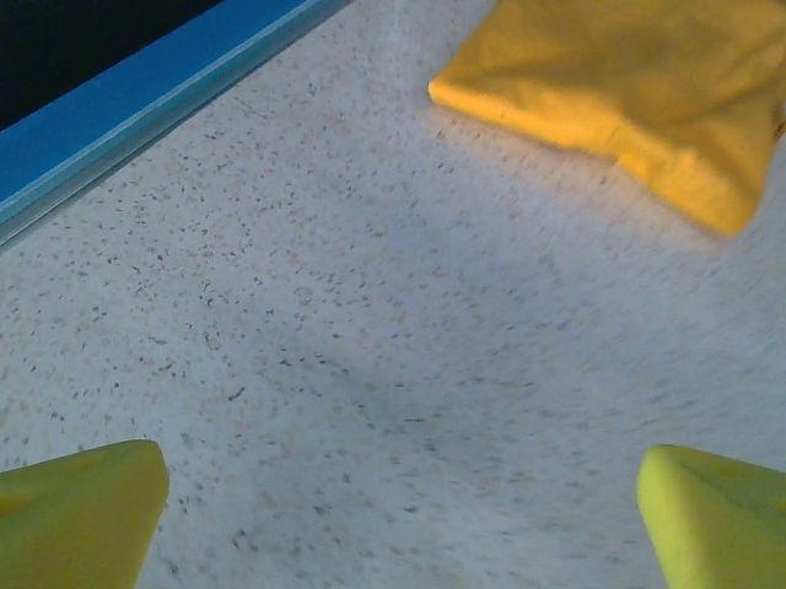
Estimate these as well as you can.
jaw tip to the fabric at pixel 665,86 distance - 11.9 inches
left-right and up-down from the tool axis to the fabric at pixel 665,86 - right 6.3 inches / up 2.1 inches
